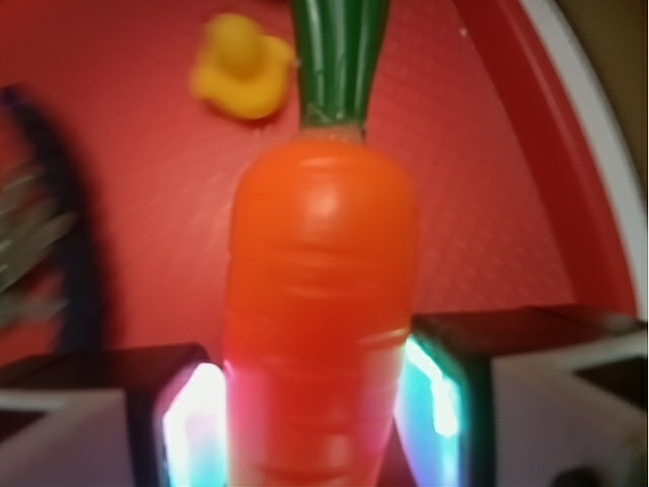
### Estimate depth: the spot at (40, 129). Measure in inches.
Around 4.6 in.

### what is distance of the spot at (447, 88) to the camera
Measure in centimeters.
It's roughly 13.2 cm from the lens.

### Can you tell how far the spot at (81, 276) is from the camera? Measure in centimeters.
It's about 11.5 cm away.

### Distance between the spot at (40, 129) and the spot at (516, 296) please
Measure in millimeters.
Close to 196 mm.

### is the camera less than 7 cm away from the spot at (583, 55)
no

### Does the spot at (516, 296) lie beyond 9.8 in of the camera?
no

